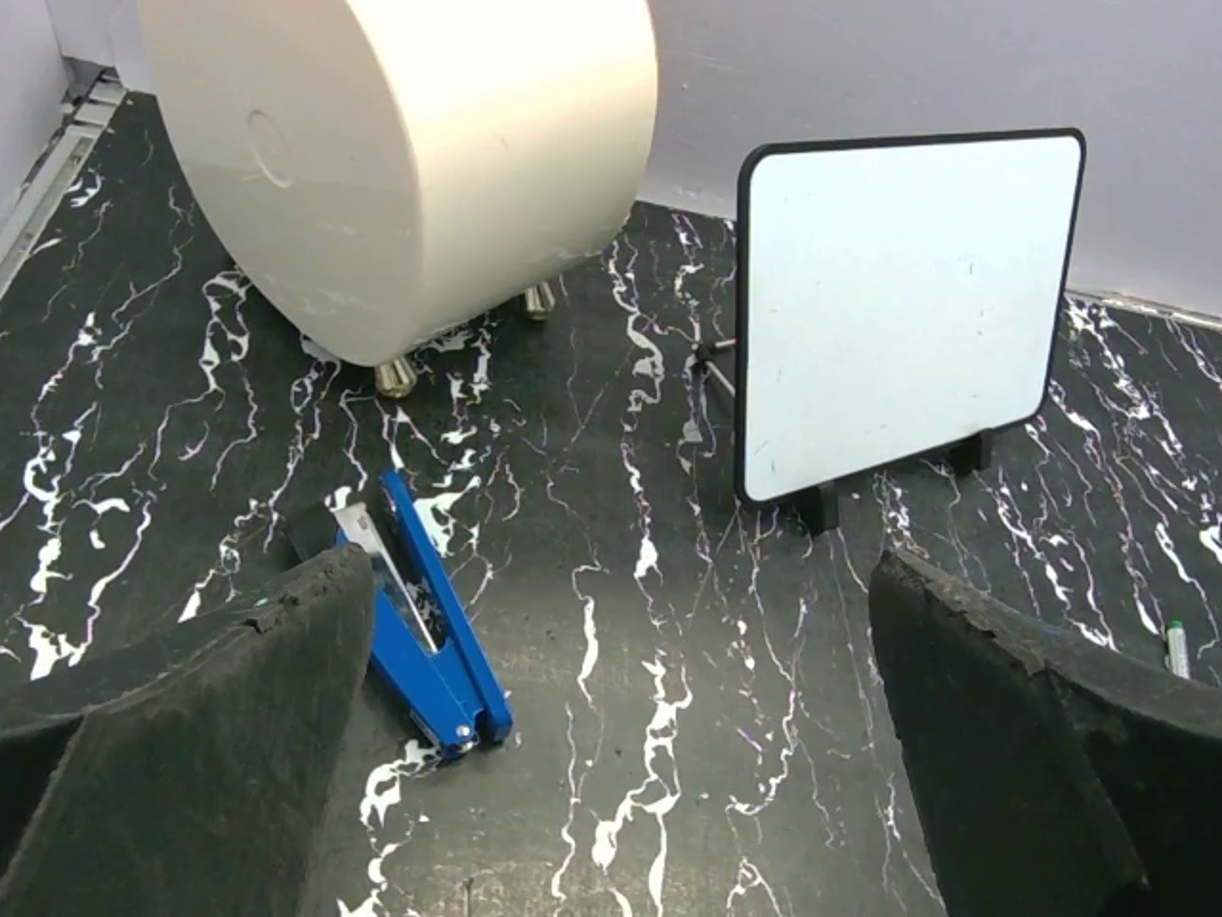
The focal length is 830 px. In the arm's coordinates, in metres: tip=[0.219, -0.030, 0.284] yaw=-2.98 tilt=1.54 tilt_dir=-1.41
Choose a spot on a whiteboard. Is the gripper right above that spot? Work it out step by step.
Whiteboard: at (902, 234)
Going straight down, the gripper lands at: (443, 880)
Offset right in the image ~ 0.206 m
Offset up in the image ~ 0.336 m
Image right, in the arm's axes = (cos(yaw), sin(yaw)) = (cos(-2.98), sin(-2.98)) = (-0.987, -0.161)
Image up, in the arm's axes = (-sin(yaw), cos(yaw)) = (0.161, -0.987)
Move = offset right * image right + offset up * image up = 0.206 * (-0.987, -0.161) + 0.336 * (0.161, -0.987) = (-0.149, -0.365) m
Goal = tip + move = (0.219, -0.030) + (-0.149, -0.365) = (0.070, -0.395) m
Distance to move = sqrt((-0.149)**2 + (-0.365)**2) = 0.394 m
Lined up (within 0.02 m)? 0.394 >= 0.02, so no
